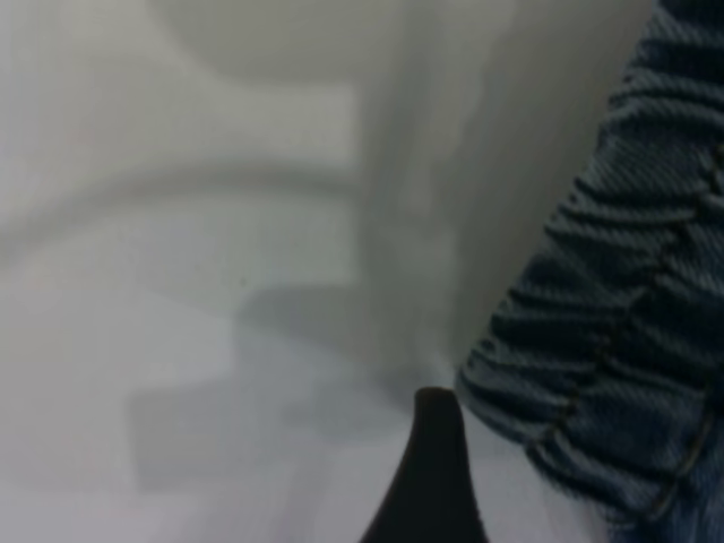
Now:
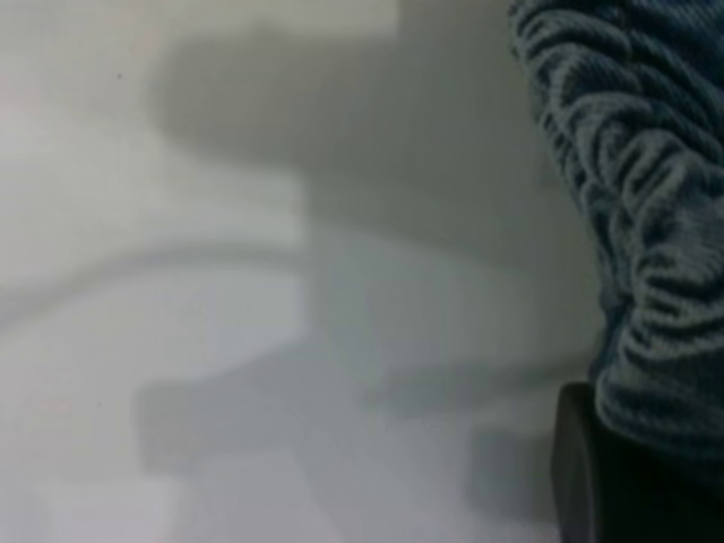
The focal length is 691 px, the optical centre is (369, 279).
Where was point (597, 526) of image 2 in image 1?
on the gripper
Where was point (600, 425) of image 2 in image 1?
on the gripper
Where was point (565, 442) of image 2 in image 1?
on the gripper
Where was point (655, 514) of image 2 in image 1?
on the gripper
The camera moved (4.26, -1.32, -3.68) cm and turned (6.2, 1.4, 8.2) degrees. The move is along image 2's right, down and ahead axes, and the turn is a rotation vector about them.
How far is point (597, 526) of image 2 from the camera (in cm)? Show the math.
In image 1: it moves with the camera, so can't triangulate
Estimated depth ≈ 8.5 cm
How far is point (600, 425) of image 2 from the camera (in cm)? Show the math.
In image 1: it moves with the camera, so can't triangulate
Estimated depth ≈ 10.9 cm
